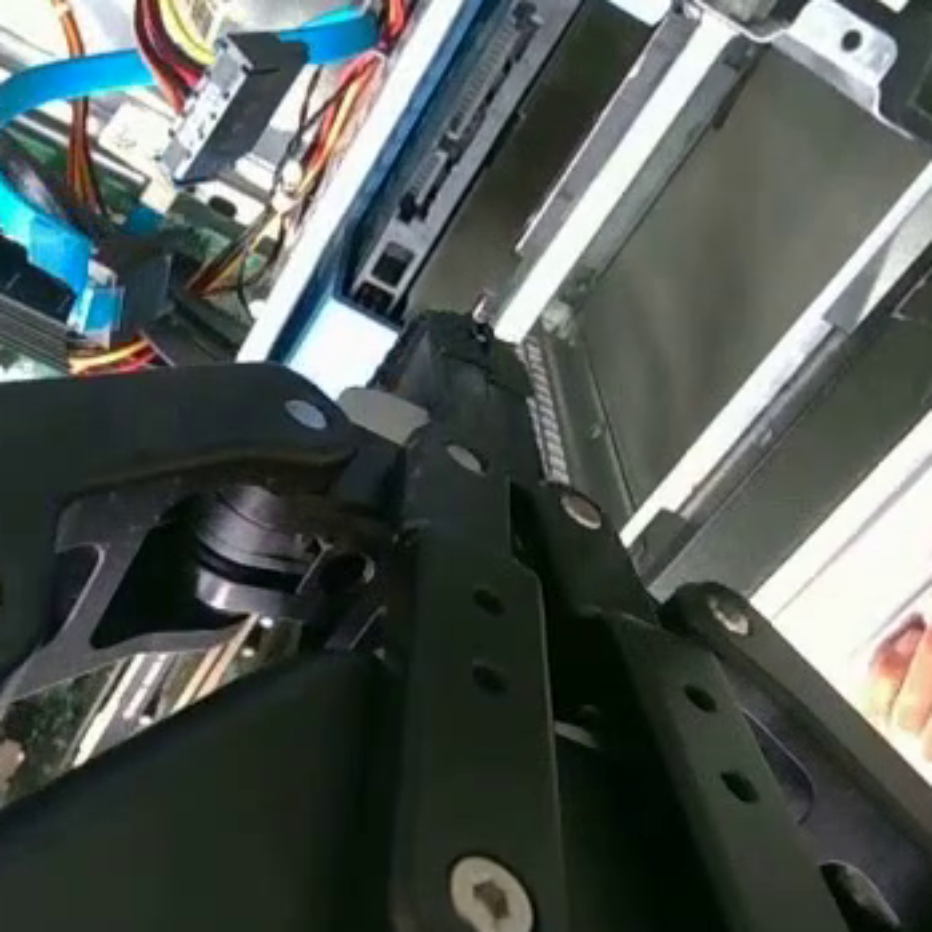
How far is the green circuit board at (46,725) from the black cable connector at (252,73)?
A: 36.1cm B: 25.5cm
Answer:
A
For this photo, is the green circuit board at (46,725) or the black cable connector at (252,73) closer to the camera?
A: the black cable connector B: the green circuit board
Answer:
A
